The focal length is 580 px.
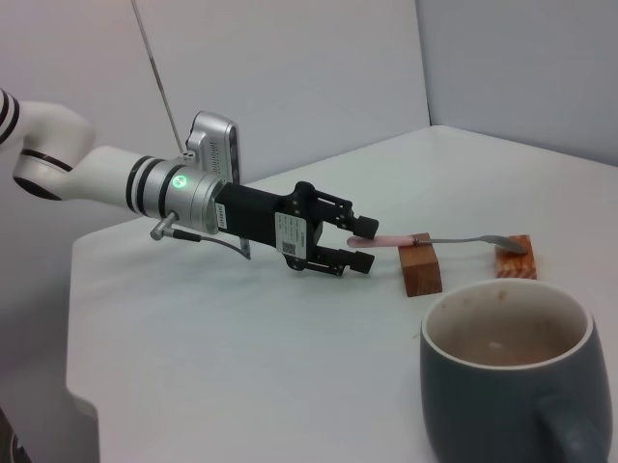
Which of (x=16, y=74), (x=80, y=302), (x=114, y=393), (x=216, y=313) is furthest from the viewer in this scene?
(x=16, y=74)

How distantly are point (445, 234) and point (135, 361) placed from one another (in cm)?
31.5

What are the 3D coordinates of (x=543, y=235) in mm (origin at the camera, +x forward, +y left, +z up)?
(545, -211, -3)

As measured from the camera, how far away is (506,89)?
78.6 cm

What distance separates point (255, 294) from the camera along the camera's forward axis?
556mm

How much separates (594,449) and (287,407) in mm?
211

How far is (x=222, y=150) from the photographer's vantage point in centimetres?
56.7

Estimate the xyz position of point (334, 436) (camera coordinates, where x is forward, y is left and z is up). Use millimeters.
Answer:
(363, -12, -126)

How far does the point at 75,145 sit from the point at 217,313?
0.668 feet

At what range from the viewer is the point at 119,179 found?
0.529 metres

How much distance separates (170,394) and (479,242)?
1.023 ft

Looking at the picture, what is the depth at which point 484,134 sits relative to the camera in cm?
86.6

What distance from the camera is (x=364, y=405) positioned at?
1.258 feet

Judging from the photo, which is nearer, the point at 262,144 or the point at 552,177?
the point at 552,177

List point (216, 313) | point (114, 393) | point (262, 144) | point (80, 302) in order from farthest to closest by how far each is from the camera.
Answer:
1. point (262, 144)
2. point (80, 302)
3. point (216, 313)
4. point (114, 393)

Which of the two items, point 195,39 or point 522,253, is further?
point 195,39

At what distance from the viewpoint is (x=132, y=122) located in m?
0.805

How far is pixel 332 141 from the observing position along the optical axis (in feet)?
3.028

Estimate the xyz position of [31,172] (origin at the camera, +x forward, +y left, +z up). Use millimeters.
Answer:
(531, 255, 54)

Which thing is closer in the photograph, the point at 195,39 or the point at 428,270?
the point at 428,270

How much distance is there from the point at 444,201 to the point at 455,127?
29.7 cm

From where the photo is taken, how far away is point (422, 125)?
3.173ft

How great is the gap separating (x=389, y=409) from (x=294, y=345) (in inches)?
4.41
